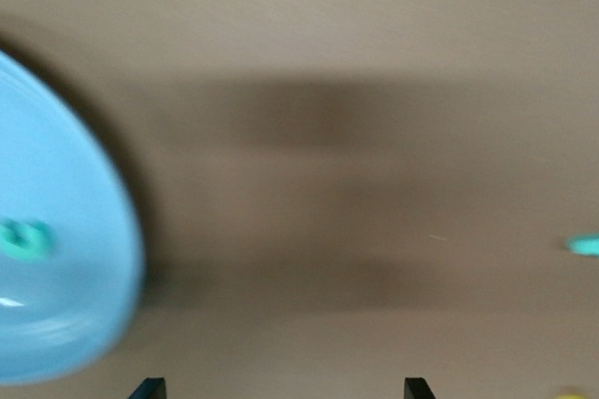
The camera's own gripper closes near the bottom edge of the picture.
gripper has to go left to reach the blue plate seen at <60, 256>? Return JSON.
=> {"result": true}
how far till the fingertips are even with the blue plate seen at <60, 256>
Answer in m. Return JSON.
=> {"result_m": 0.060}
